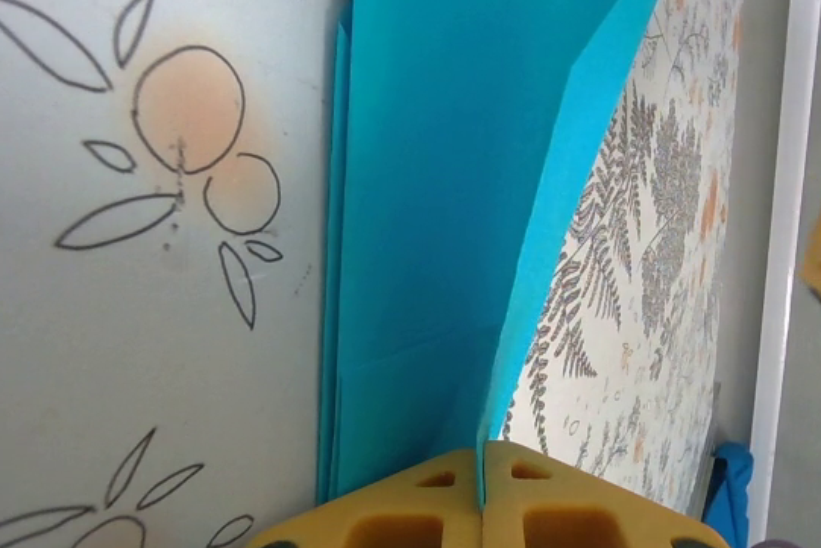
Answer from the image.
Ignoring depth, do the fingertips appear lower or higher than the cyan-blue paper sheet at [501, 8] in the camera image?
Lower

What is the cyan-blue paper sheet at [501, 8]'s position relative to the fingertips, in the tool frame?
Right by 2 mm, up by 67 mm, forward by 18 mm

